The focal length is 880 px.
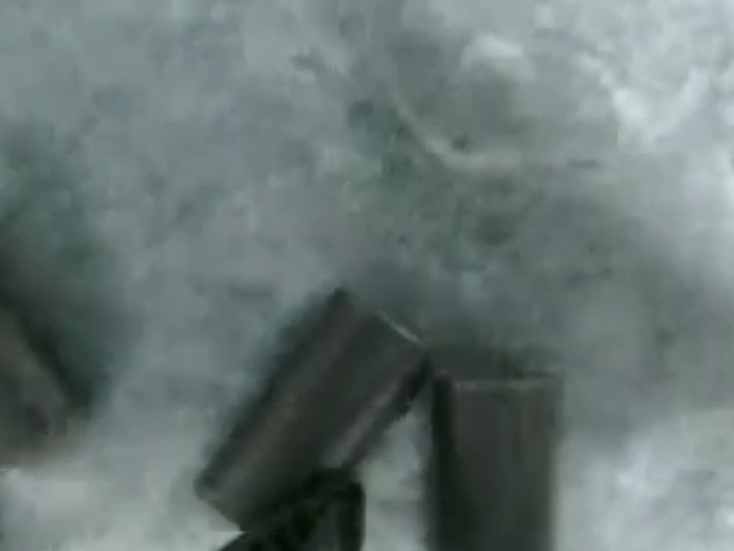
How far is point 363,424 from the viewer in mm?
119

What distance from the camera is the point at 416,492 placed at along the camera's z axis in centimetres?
12.6

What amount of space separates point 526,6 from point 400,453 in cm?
6.6

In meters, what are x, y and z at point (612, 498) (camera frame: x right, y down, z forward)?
(0.036, 0.033, 0.127)

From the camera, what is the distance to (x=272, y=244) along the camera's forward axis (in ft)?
0.416

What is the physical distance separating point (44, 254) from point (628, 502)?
0.297ft

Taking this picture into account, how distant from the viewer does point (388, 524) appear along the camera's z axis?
4.97 inches

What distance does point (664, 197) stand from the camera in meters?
0.128

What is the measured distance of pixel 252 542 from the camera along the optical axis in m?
0.106

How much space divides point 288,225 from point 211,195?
1.1 cm

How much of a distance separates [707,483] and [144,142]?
9.5cm

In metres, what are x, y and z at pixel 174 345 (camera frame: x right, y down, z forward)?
(-0.027, 0.010, 0.127)

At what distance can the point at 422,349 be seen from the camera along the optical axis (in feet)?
0.396

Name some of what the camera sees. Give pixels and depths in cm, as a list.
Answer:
- sleeves [492, 496]: 11.4 cm

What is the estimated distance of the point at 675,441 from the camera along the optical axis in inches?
5.01
